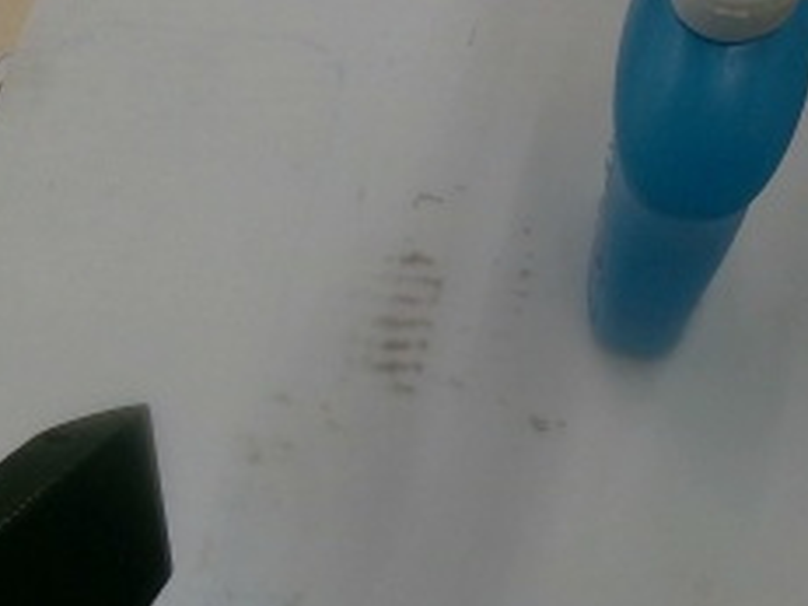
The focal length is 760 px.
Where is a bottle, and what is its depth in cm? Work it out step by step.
Pixel: (715, 61)
Endpoints: (612, 159), (768, 179)
Span in the image = √((768 − 612)² + (179 − 159)²) = 157 px
Real span ≈ 4.4 cm
Depth = focal length × real span ÷ span in the image = 760 × 4.4 ÷ 157 = 21.3 cm
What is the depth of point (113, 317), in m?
0.40
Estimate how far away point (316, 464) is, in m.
0.36
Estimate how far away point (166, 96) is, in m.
0.42
